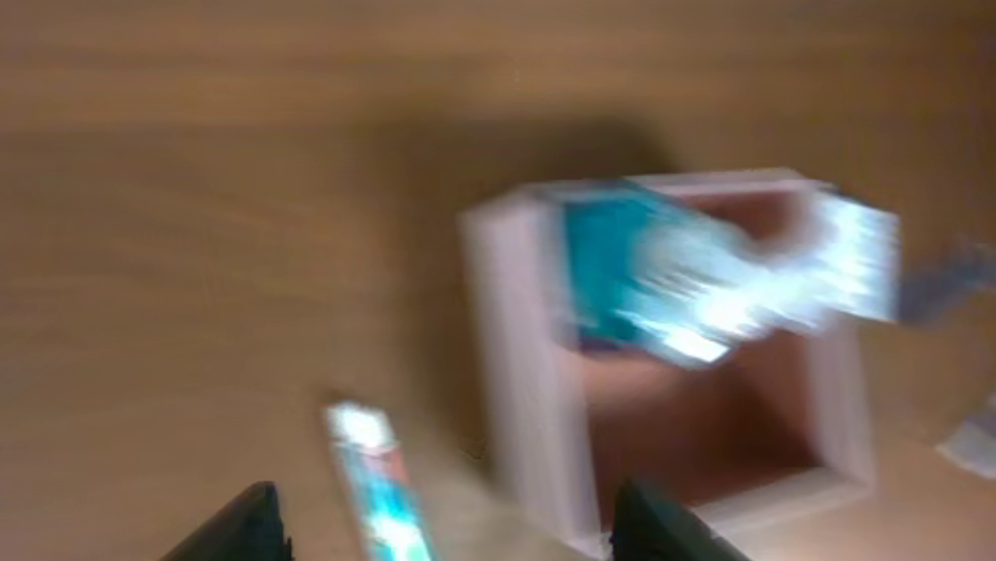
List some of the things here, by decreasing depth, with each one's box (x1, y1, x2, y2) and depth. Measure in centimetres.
white box: [463, 170, 874, 557]; 45.0 cm
clear plastic wrapper: [561, 182, 896, 367]; 28.5 cm

